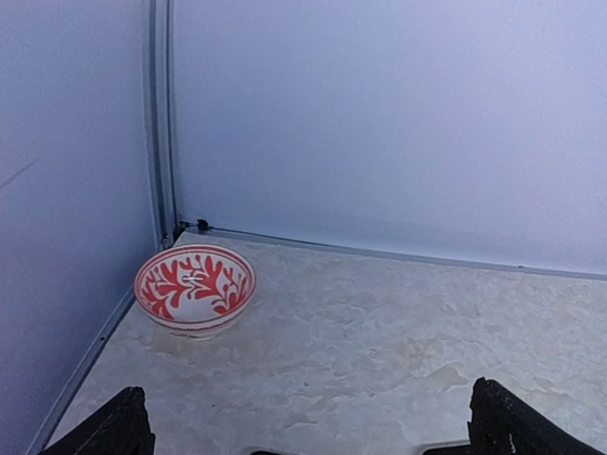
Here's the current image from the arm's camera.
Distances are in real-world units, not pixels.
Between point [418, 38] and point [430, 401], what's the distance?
388 mm

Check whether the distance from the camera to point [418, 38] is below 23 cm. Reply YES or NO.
NO

